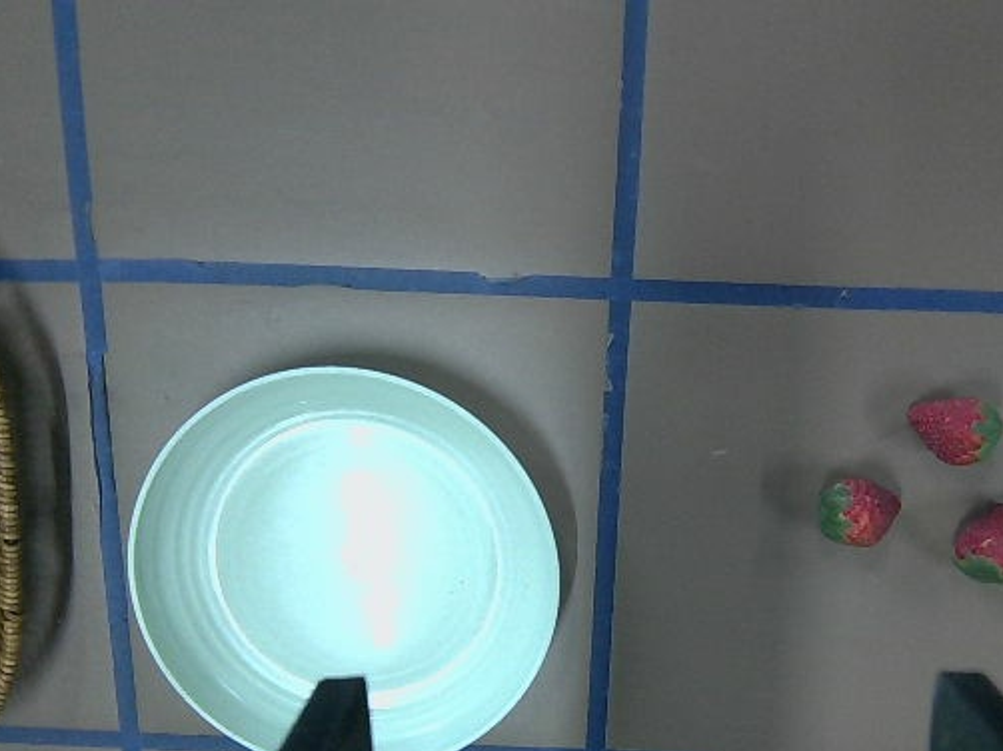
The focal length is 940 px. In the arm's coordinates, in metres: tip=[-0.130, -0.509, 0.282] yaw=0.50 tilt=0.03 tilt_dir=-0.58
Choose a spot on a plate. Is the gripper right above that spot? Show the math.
Plate: pixel (336, 524)
Where the gripper would land: (610, 418)
Error right in the picture ≈ -0.129 m
Error up in the picture ≈ -0.047 m
Picture right, in the arm's axes = (cos(yaw), sin(yaw)) = (cos(0.50), sin(0.50)) = (0.878, 0.479)
Picture up, in the arm's axes = (-sin(yaw), cos(yaw)) = (-0.479, 0.878)
Move = error right · picture right + error up · picture up = -0.129 · (0.878, 0.479) + (-0.047) · (-0.479, 0.878) = (-0.091, -0.103) m
Goal = tip + move = (-0.130, -0.509) + (-0.091, -0.103) = (-0.221, -0.612) m
Length of the move = √((-0.091)² + (-0.103)²) = 0.137 m
Lined up (within 0.02 m)? 0.137 ≥ 0.02, so no
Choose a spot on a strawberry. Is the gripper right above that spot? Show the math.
Strawberry: pixel (962, 428)
Where the gripper would land: (610, 418)
Error right in the picture ≈ 0.152 m
Error up in the picture ≈ -0.003 m
Picture right, in the arm's axes = (cos(yaw), sin(yaw)) = (cos(0.50), sin(0.50)) = (0.878, 0.479)
Picture up, in the arm's axes = (-sin(yaw), cos(yaw)) = (-0.479, 0.878)
Move = error right · picture right + error up · picture up = 0.152 · (0.878, 0.479) + (-0.003) · (-0.479, 0.878) = (0.135, 0.070) m
Goal = tip + move = (-0.130, -0.509) + (0.135, 0.070) = (0.005, -0.439) m
Length of the move = √(0.135² + 0.070²) = 0.152 m
Lined up (within 0.02 m)? 0.152 ≥ 0.02, so no
